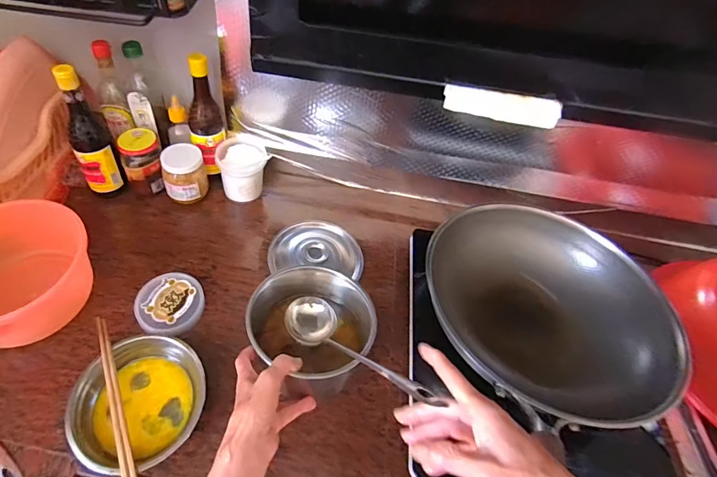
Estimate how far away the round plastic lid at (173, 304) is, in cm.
63.4
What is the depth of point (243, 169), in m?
0.763
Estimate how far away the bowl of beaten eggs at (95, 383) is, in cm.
51.9
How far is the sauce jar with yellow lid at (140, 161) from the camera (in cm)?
77.3
